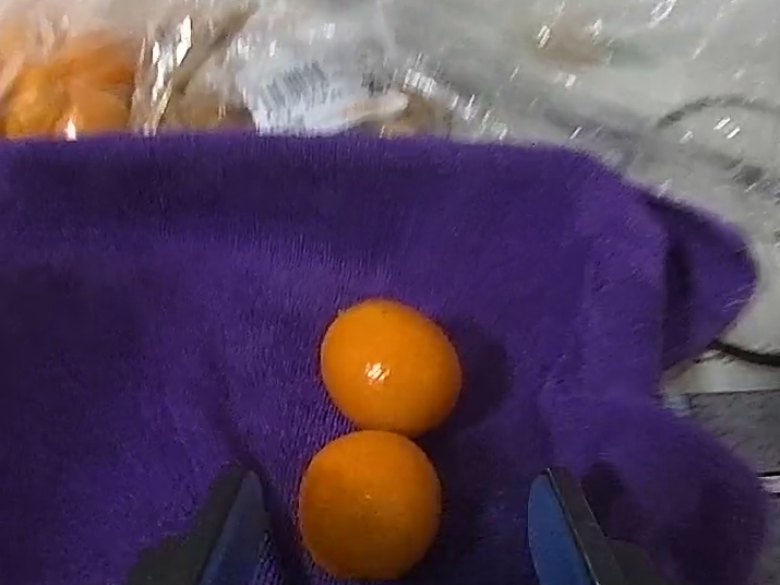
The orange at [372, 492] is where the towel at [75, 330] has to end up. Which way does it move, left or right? right
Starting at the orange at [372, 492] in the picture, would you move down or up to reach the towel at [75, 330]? up
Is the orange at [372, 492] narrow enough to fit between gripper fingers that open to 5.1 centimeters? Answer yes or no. Yes.
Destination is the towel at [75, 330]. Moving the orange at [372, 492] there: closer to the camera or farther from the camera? farther
